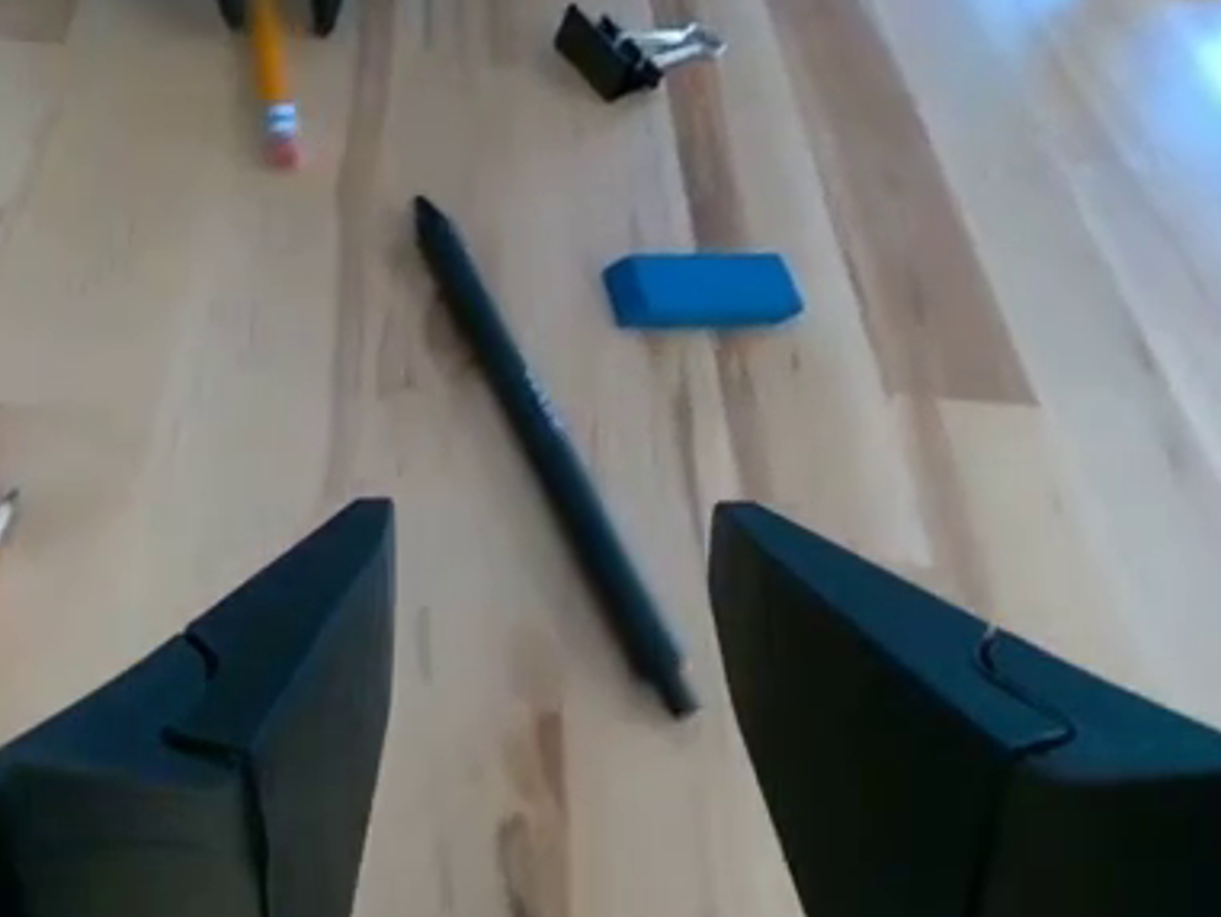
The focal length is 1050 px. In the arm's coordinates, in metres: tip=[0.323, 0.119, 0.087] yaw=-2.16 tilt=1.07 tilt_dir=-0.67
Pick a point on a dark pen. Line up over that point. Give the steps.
Dark pen: at (559, 469)
Spot straight below the gripper: (456, 827)
Offset right in the image ≈ 0.022 m
Offset up in the image ≈ 0.074 m
Image right, in the arm's axes = (cos(yaw), sin(yaw)) = (cos(-2.16), sin(-2.16)) = (-0.556, -0.831)
Image up, in the arm's axes = (-sin(yaw), cos(yaw)) = (0.831, -0.556)
Move = offset right * image right + offset up * image up = 0.022 * (-0.556, -0.831) + 0.074 * (0.831, -0.556) = (0.049, -0.059) m
Target = tip + move = (0.323, 0.119) + (0.049, -0.059) = (0.372, 0.060) m
Distance to move = sqrt(0.049^2 + (-0.059)^2) = 0.077 m
Already lined up (within 0.02 m)? 0.077 >= 0.02, so no
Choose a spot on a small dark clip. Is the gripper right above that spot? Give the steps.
Small dark clip: at (623, 59)
Spot straight below the gripper: (456, 827)
Offset right in the image ≈ 0.047 m
Offset up in the image ≈ 0.219 m
Image right, in the arm's axes = (cos(yaw), sin(yaw)) = (cos(-2.16), sin(-2.16)) = (-0.556, -0.831)
Image up, in the arm's axes = (-sin(yaw), cos(yaw)) = (0.831, -0.556)
Move = offset right * image right + offset up * image up = 0.047 * (-0.556, -0.831) + 0.219 * (0.831, -0.556) = (0.156, -0.161) m
Target = tip + move = (0.323, 0.119) + (0.156, -0.161) = (0.479, -0.042) m
Distance to move = sqrt(0.156^2 + (-0.161)^2) = 0.224 m
Lined up (within 0.02 m)? 0.224 >= 0.02, so no
